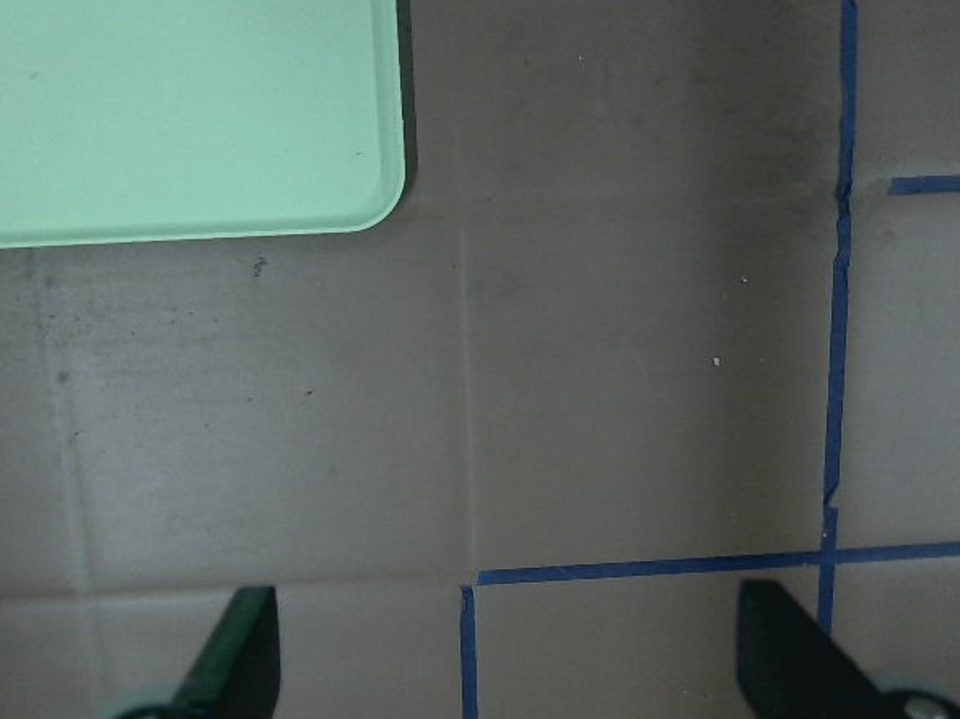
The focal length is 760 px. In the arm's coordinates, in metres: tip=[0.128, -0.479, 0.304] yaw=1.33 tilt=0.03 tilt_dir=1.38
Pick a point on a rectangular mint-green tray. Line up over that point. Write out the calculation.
Rectangular mint-green tray: pixel (127, 88)
Going straight down, the gripper lands at: (455, 374)
Gap right in the image ≈ -0.182 m
Gap up in the image ≈ 0.172 m
Image right, in the arm's axes = (cos(yaw), sin(yaw)) = (cos(1.33), sin(1.33)) = (0.238, 0.971)
Image up, in the arm's axes = (-sin(yaw), cos(yaw)) = (-0.971, 0.238)
Move = gap right · image right + gap up · image up = -0.182 · (0.238, 0.971) + 0.172 · (-0.971, 0.238) = (-0.210, -0.136) m
New position = tip + move = (0.128, -0.479) + (-0.210, -0.136) = (-0.082, -0.615) m
Distance to move = √((-0.210)² + (-0.136)²) = 0.250 m
Lined up already (within 0.02 m)? 0.250 ≥ 0.02, so no
